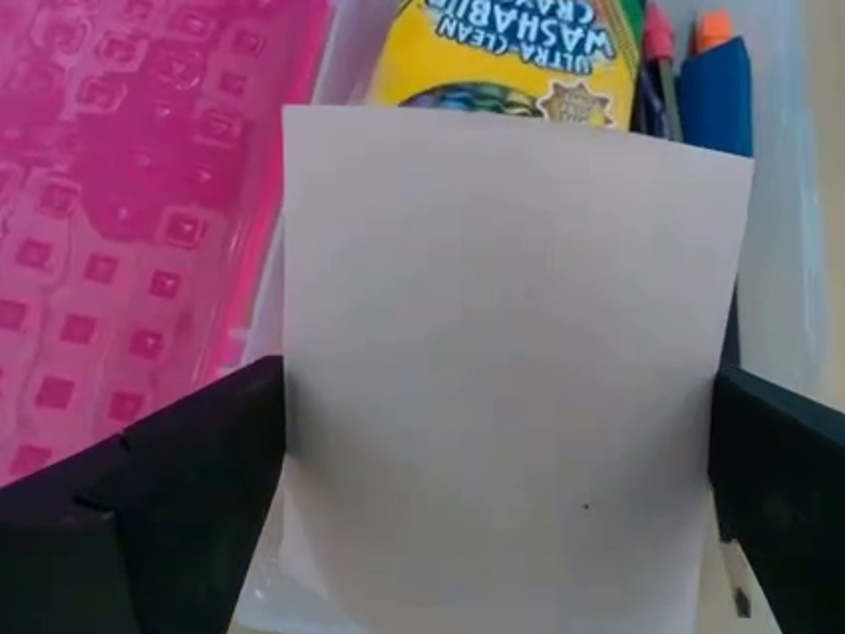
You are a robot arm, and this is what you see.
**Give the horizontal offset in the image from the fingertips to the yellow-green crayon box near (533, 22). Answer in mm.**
right 17mm

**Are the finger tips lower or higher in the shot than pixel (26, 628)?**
higher

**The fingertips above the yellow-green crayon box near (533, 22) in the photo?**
no

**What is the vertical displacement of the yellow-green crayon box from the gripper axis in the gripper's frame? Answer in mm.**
up 62mm

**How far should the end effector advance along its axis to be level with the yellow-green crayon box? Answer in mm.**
about 99mm

